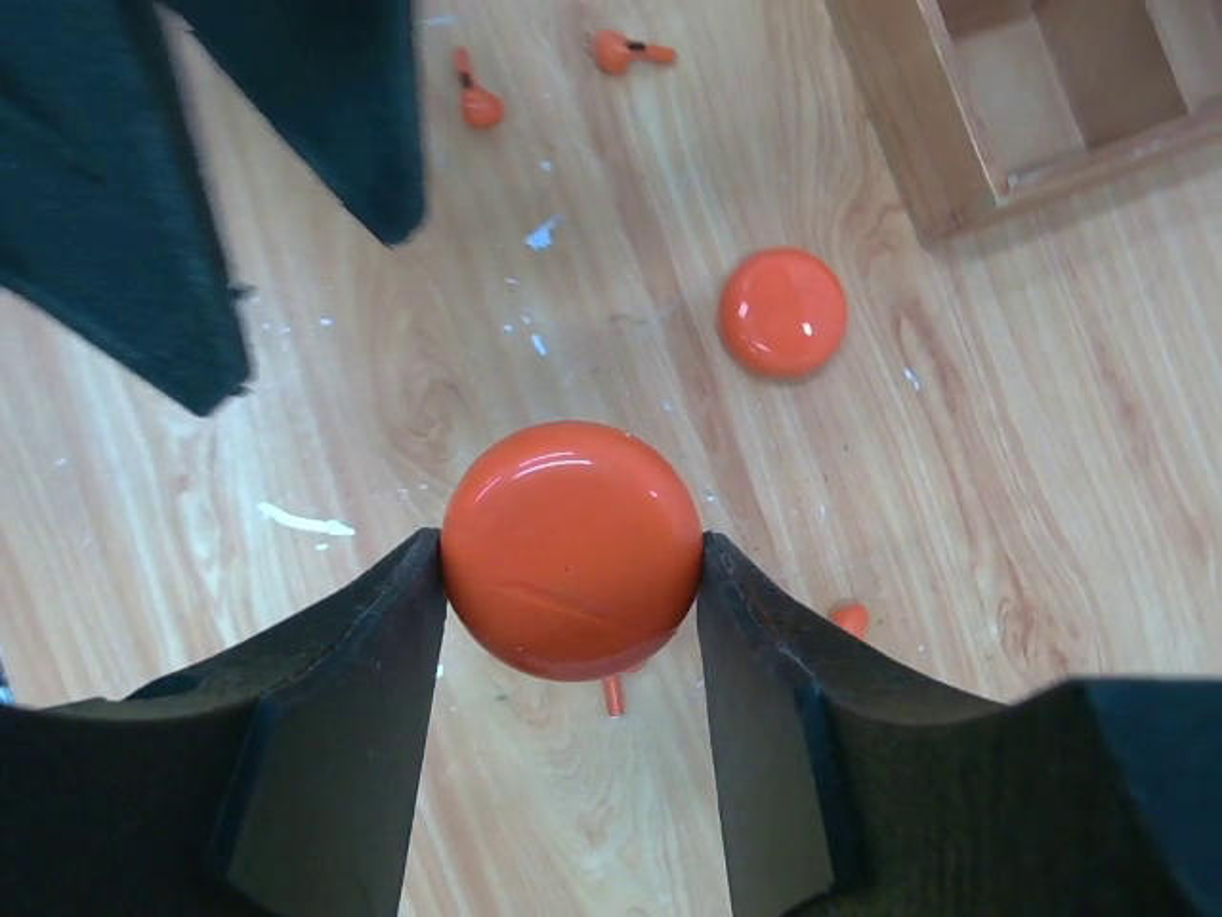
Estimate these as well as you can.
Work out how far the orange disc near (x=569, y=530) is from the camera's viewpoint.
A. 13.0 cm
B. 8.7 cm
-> A
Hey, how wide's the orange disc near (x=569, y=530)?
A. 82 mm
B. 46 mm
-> B
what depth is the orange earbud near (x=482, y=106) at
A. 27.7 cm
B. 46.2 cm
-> A
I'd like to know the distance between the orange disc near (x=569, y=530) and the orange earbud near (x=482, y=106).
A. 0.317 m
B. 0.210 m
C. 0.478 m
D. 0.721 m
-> B
